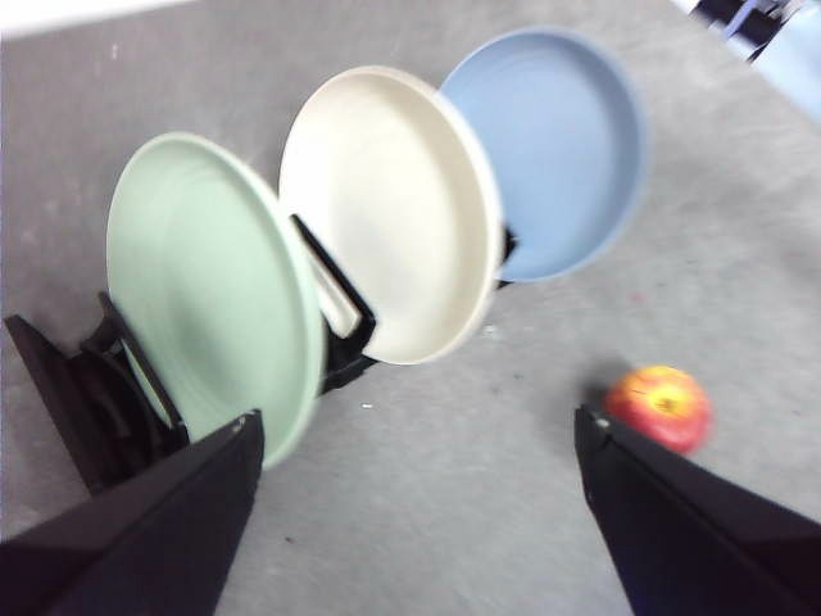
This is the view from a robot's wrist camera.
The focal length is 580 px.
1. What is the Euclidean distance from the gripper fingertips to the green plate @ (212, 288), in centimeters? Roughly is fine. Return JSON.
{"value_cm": 27}
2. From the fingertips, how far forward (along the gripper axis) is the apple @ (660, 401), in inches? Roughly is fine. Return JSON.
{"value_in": 10}
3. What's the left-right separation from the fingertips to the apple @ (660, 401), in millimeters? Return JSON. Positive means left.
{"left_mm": -177}
